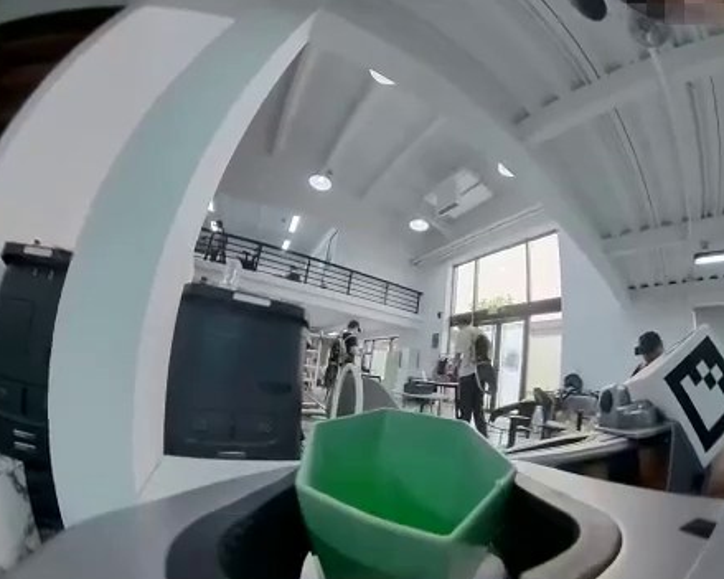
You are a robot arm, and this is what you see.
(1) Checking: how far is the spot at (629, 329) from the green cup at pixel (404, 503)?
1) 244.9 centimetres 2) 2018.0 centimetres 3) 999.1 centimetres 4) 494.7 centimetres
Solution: 4)
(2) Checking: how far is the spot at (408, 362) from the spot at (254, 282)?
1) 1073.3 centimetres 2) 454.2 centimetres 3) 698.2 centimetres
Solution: 2)
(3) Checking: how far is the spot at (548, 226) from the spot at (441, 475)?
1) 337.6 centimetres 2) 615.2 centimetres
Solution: 2)
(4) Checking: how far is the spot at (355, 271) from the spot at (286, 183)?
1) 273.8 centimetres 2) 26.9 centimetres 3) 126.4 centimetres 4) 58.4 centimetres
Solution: 1)
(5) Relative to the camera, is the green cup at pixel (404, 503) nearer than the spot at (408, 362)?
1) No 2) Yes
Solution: 2)
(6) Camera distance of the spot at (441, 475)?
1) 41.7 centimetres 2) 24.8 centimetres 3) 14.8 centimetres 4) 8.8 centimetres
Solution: 4)
